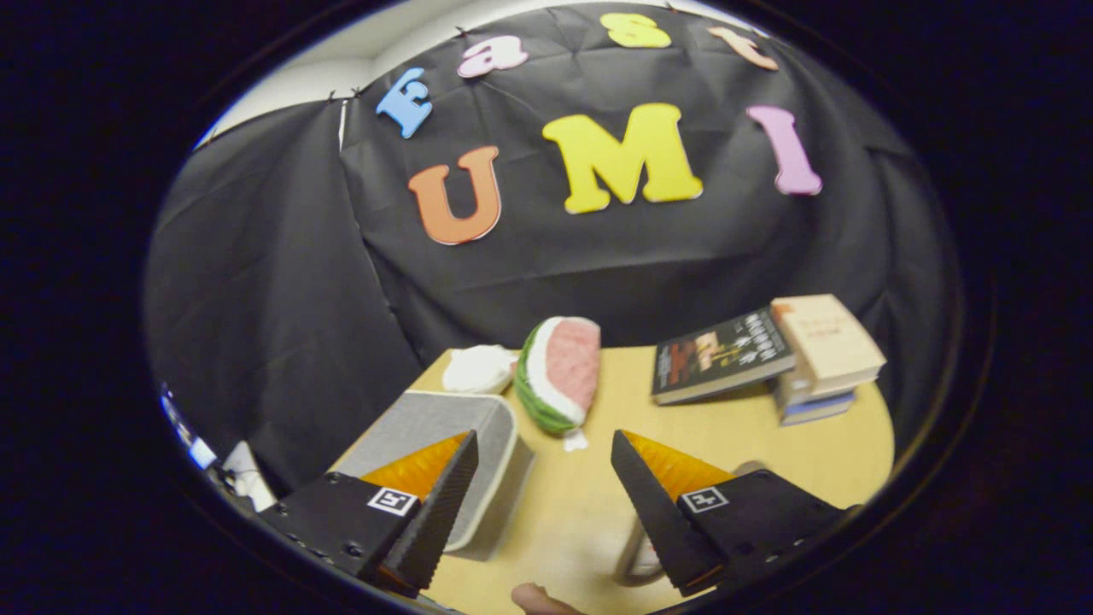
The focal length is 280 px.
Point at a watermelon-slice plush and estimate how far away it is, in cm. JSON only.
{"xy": [556, 378], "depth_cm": 43.4}
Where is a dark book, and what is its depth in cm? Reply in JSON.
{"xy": [715, 360], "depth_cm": 42.2}
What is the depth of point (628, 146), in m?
0.548
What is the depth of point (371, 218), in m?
0.835
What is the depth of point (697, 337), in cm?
50.6
